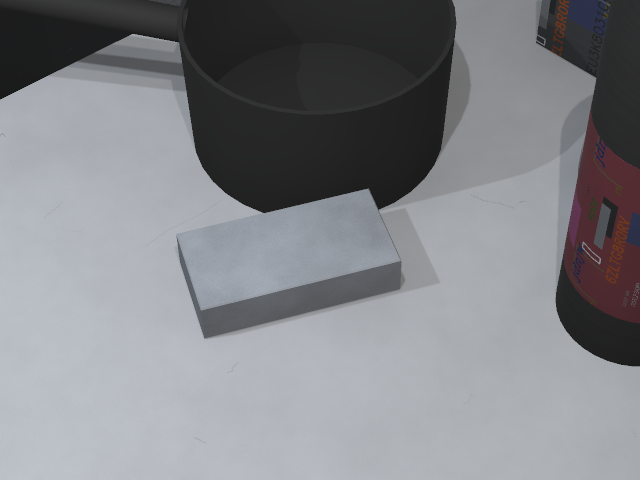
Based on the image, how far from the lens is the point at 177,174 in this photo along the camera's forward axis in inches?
35.42

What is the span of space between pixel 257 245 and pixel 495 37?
268mm

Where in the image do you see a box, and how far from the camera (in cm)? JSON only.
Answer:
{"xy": [288, 262], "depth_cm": 81.5}

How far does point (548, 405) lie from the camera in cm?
78.2

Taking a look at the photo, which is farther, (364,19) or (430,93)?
(364,19)

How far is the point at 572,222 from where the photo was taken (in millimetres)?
768

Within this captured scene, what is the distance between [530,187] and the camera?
889 mm

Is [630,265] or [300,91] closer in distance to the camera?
[630,265]

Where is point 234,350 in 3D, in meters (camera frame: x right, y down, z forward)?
(-0.049, 0.064, 0.808)

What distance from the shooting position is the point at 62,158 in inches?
35.83

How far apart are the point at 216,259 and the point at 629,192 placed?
0.247 m

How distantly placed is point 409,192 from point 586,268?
158mm

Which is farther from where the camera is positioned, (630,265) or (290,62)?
(290,62)

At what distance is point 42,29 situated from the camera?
5.828 feet

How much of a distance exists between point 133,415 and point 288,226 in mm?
145

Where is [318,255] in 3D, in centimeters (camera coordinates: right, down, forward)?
(-0.1, 0.9, 81.8)

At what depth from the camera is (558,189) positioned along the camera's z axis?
34.95 inches

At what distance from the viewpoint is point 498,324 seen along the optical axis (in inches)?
32.23
